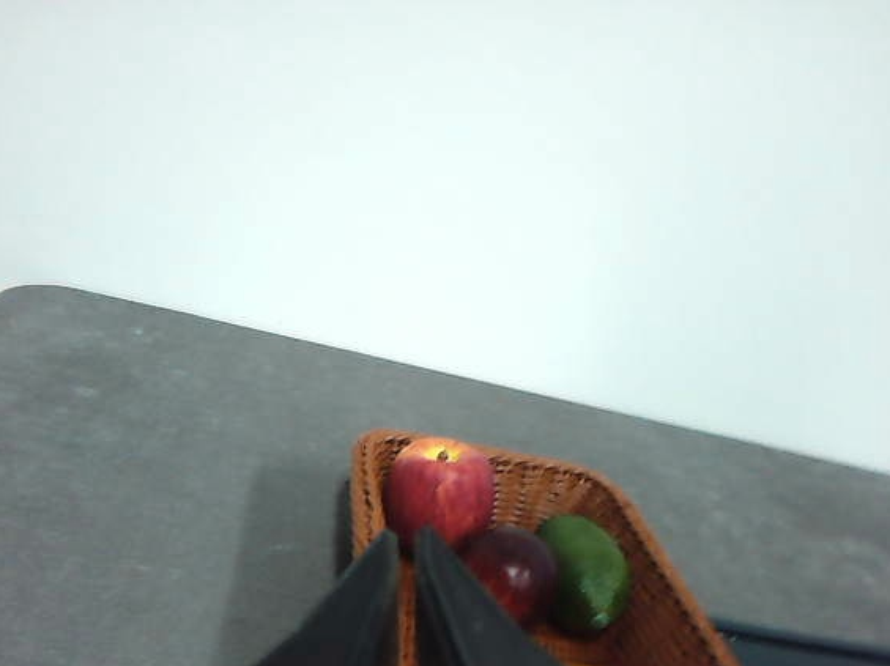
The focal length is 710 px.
In the plane at right angles to the fingers, the tool must move to align with the green fruit at (585, 570) by 4 inches right and 7 inches down.
Getting the TCP in line with the dark red round fruit at (509, 570) takes 2 inches right and 6 inches down.
Moving straight along its axis, the tool tip reaches the level of the green fruit at (585, 570) after 10 inches.
Along the tool axis, the red apple at (440, 488) sits beyond the tool tip by 11 inches.
Horizontally, the red apple at (440, 488) is offset from the gripper to the right.
